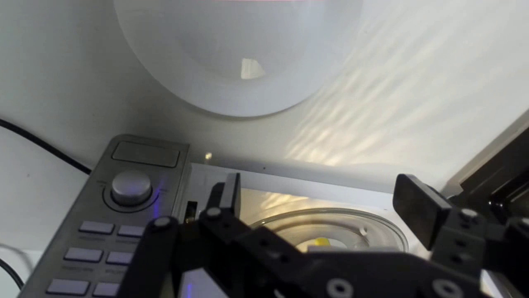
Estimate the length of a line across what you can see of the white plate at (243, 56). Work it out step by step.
Physical size: about 18.3 cm
Edges: (138, 58), (345, 58)
Size in the image = 345 - 138 = 207 px
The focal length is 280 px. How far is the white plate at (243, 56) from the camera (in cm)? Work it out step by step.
Distance from the camera = focal length * physical size / size in the image = 280 * 18.3 / 207 = 24.8 cm
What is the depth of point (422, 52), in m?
0.263
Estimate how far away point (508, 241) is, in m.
0.107
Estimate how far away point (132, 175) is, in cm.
24.9
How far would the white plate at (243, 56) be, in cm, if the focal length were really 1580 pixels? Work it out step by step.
Distance from the camera = focal length * physical size / size in the image = 1580 * 18.3 / 207 = 139.7 cm
